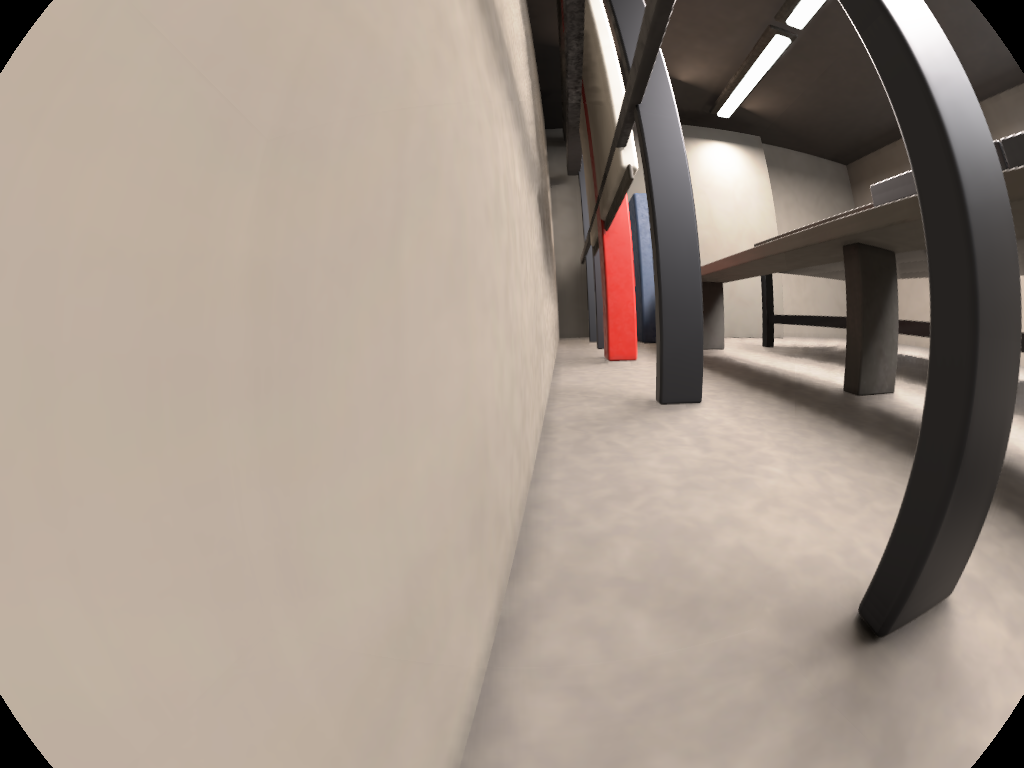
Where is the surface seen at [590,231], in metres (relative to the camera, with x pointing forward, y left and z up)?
(2.646, -0.623, 1.211)

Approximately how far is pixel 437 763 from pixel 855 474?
0.71 metres

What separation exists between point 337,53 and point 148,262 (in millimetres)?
87

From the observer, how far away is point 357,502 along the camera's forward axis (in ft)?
0.31

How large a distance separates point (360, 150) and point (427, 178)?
6.3 cm

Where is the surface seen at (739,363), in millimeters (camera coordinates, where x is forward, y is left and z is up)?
(1781, -1301, 117)

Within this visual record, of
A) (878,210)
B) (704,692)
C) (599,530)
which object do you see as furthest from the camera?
(878,210)

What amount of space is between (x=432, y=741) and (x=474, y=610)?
0.10 meters

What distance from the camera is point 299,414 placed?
2.83 inches

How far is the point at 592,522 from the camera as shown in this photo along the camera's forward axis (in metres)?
0.44

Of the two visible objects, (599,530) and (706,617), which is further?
(599,530)

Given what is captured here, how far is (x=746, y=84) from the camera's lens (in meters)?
2.40

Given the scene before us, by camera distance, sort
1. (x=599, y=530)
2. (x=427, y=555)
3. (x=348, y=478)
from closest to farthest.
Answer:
(x=348, y=478)
(x=427, y=555)
(x=599, y=530)

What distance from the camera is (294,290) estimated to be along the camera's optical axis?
0.07 m

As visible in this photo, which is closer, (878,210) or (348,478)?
(348,478)

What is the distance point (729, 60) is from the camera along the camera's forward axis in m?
2.26

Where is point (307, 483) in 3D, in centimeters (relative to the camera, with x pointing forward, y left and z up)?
(7.3, 4.8, -2.3)

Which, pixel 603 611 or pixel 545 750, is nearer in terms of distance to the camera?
pixel 545 750

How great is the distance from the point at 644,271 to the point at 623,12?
2676 millimetres

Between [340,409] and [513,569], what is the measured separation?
33.1cm

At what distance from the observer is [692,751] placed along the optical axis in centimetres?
12.2

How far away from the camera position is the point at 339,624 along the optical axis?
2.91 inches

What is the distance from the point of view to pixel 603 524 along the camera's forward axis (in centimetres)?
43.0
